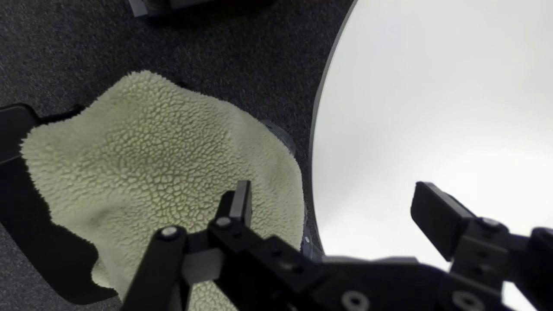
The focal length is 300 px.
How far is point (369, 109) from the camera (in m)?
0.534
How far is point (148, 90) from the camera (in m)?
0.269
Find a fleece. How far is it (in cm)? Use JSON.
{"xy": [135, 164], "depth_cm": 24.8}
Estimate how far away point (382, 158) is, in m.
0.558
